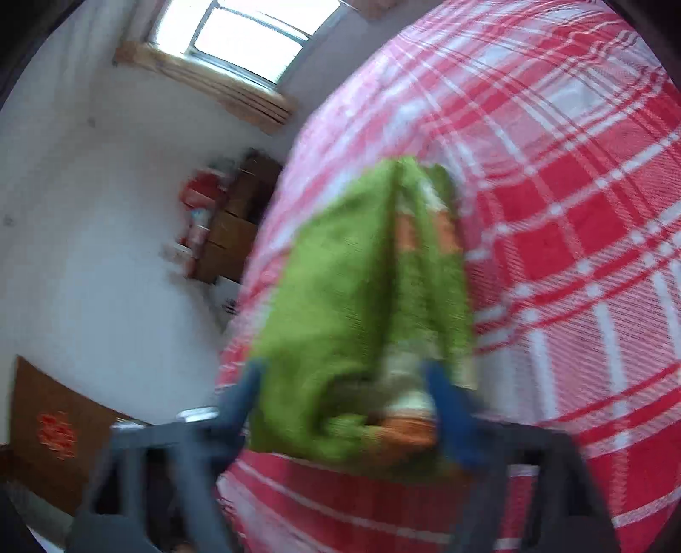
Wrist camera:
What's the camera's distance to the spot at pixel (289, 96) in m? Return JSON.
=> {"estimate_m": 1.6}
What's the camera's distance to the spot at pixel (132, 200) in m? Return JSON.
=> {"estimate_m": 1.7}
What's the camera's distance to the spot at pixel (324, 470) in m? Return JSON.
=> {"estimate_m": 0.2}
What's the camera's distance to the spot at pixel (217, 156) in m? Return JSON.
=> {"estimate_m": 2.1}
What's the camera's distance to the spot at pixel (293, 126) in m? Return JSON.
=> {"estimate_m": 1.8}
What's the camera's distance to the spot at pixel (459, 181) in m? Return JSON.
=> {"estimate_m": 0.2}
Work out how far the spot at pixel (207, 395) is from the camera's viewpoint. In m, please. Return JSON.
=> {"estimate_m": 1.7}
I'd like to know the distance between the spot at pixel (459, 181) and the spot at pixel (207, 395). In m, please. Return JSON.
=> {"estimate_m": 2.0}
